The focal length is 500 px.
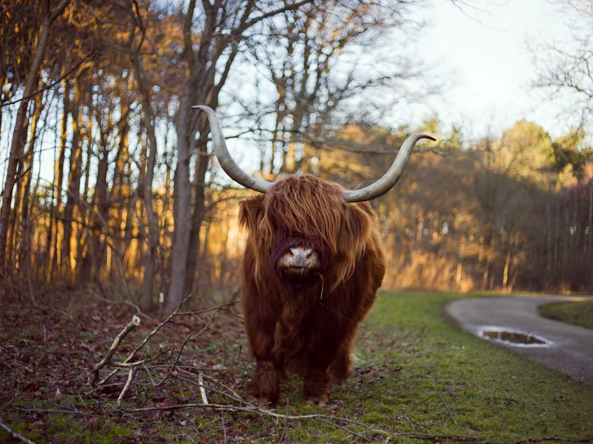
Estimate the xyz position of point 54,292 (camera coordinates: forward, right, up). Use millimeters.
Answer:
(7943, -3852, -1124)

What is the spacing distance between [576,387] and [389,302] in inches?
388

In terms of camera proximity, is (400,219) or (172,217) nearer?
(172,217)

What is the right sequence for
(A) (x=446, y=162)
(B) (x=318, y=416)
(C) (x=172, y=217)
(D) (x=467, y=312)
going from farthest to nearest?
1. (A) (x=446, y=162)
2. (D) (x=467, y=312)
3. (C) (x=172, y=217)
4. (B) (x=318, y=416)

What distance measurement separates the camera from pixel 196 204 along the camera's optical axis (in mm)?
9106

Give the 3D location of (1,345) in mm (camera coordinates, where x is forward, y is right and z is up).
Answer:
(4342, -2561, -1070)

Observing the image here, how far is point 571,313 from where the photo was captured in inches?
311

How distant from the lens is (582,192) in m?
5.98

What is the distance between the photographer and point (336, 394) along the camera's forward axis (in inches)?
182

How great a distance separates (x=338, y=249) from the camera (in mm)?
4027

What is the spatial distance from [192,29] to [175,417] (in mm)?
6381

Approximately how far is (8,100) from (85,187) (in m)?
3.57

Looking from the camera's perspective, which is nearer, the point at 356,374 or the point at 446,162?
the point at 356,374

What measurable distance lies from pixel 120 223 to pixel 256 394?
7016 millimetres

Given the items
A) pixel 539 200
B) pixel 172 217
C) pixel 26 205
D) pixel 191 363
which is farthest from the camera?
pixel 172 217

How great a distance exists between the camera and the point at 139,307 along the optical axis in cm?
751

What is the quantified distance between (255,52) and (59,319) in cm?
457

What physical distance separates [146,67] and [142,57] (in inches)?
14.7

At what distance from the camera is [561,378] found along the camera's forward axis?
5032 millimetres

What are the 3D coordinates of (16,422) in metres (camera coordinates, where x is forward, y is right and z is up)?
(2.98, -1.67, -1.19)

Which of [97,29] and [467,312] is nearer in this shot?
[97,29]

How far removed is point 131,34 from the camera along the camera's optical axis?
21.2 feet

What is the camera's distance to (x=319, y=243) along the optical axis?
12.5ft
